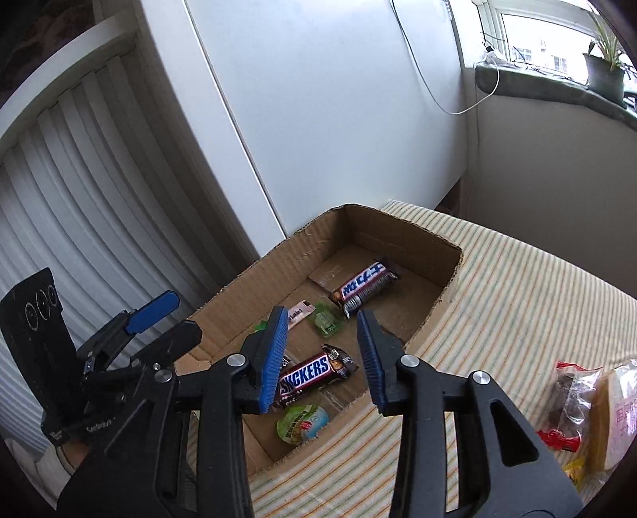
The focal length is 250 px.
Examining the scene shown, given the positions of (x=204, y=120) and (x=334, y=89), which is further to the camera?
(x=334, y=89)

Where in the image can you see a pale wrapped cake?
[613,414]

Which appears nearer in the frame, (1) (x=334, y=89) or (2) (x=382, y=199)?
(1) (x=334, y=89)

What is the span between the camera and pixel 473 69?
0.40 metres

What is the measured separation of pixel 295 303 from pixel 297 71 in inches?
10.18

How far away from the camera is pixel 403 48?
28.3 centimetres

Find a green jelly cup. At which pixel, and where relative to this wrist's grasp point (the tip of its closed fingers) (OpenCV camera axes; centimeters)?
(303, 424), offset (-1.4, 9.5, 2.4)

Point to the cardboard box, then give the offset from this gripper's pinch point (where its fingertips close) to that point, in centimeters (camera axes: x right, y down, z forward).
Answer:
(414, 275), offset (10.4, -1.0, 12.9)

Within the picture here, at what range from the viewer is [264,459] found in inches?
5.83

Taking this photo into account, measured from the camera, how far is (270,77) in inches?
7.55

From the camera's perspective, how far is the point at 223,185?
202 millimetres

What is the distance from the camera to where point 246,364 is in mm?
75

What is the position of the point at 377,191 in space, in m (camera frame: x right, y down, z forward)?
(0.090, -0.095, 0.368)

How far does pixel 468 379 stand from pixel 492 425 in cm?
2.3

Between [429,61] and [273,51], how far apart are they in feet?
1.15

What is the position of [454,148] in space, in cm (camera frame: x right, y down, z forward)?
(33.7, -26.0, 51.2)

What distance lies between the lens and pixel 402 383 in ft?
0.23

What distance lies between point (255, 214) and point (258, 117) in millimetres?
97

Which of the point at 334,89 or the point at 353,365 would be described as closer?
the point at 353,365

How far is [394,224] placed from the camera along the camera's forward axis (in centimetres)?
25.0
